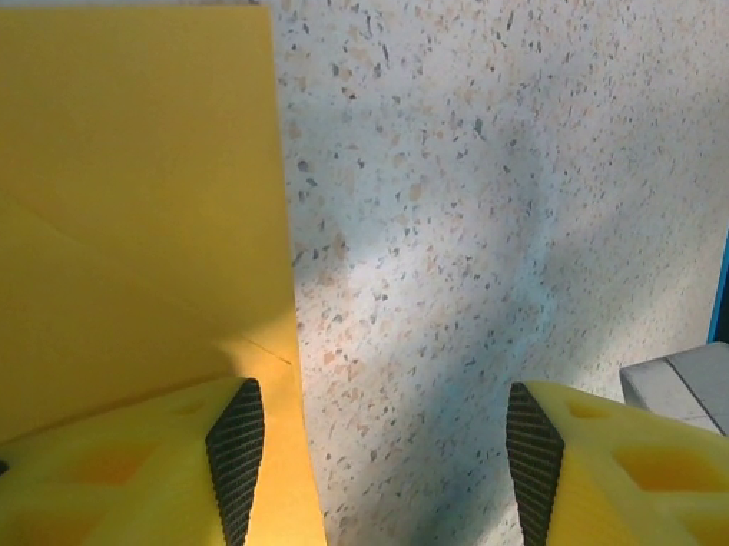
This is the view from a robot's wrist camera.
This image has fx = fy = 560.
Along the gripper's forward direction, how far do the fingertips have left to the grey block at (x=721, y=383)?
1.3 cm
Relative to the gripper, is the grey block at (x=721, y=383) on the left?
no
